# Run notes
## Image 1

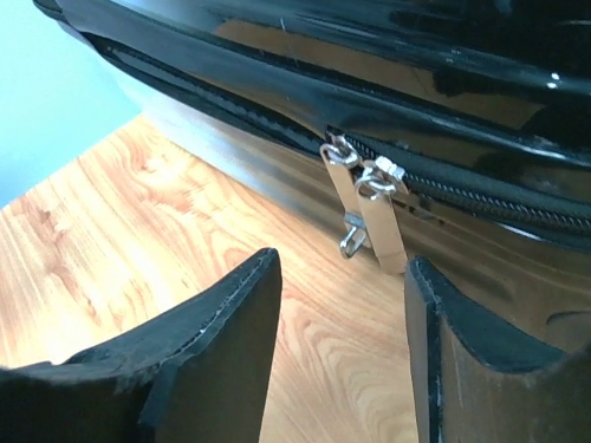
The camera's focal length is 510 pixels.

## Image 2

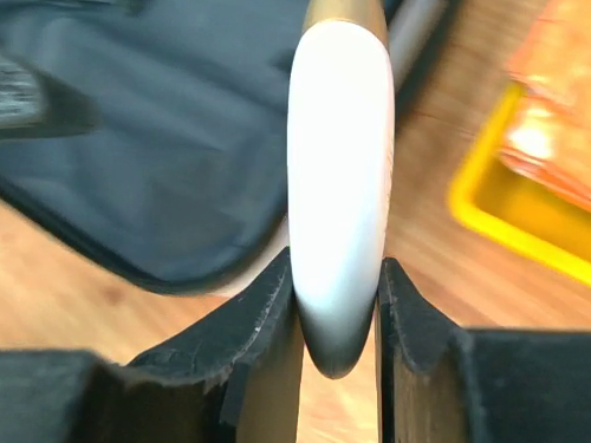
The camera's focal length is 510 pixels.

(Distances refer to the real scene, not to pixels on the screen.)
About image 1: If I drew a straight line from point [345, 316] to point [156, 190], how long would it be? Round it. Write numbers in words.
Seventeen centimetres.

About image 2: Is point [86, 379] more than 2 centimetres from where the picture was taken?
Yes.

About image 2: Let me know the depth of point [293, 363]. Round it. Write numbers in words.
Twelve centimetres.

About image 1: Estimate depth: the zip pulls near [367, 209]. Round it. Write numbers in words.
Sixteen centimetres.

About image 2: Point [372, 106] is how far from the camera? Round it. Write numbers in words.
Ten centimetres.

